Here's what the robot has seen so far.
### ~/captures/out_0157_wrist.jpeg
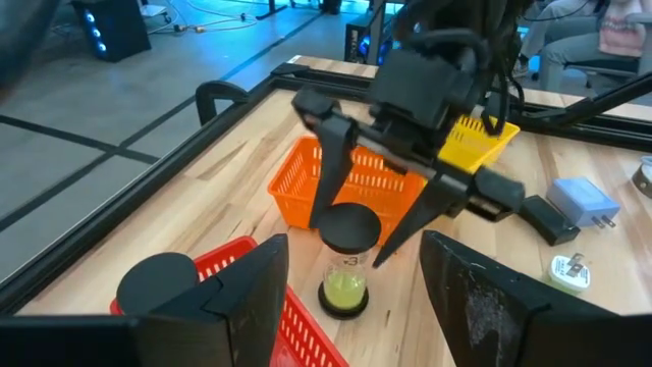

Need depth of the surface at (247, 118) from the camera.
56 centimetres.

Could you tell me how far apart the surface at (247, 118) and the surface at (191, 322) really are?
55 centimetres.

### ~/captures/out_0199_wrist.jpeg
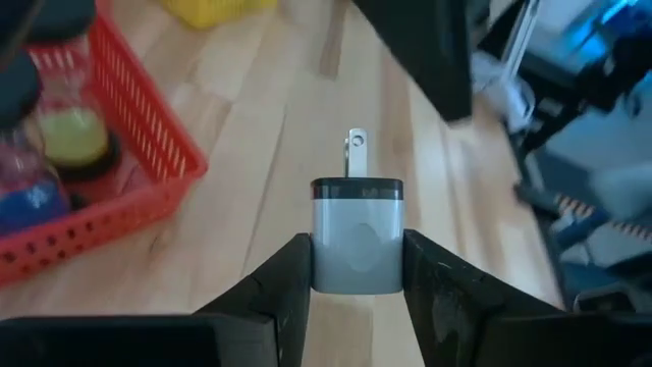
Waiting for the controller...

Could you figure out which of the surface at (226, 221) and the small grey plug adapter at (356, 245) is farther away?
The surface at (226, 221).

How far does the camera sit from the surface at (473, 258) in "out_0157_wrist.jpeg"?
8 centimetres.

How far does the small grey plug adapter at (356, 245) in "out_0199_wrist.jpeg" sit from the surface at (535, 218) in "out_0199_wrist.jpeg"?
32 centimetres.

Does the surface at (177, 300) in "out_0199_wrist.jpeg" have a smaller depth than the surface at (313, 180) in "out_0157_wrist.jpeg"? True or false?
True.

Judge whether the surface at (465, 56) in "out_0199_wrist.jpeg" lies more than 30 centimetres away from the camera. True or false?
False.

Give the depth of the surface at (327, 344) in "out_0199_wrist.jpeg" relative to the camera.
20 centimetres.

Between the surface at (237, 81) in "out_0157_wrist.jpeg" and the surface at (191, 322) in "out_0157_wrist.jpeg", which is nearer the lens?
The surface at (191, 322) in "out_0157_wrist.jpeg".

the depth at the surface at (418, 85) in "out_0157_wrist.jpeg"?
19 centimetres.

